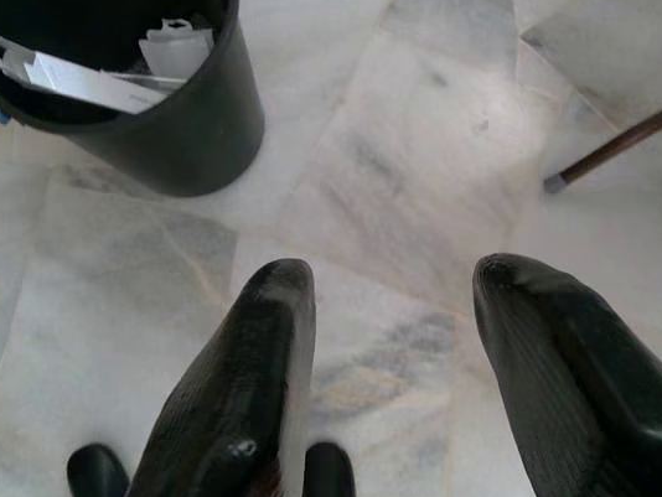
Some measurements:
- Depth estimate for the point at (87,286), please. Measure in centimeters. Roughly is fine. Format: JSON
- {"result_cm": 74}
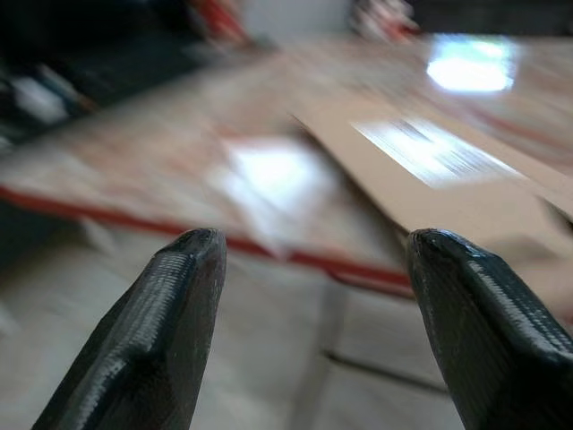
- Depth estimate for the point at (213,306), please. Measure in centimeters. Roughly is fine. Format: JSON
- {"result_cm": 9}
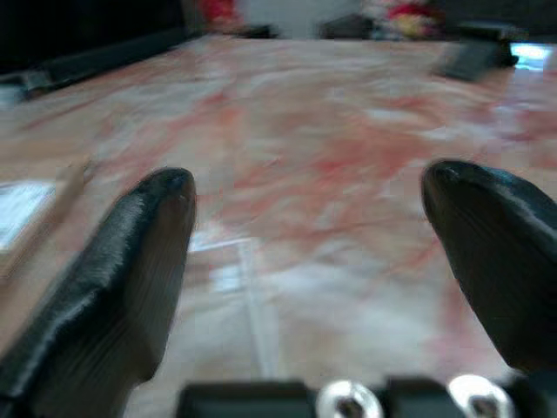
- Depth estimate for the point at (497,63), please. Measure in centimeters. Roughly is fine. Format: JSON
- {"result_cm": 51}
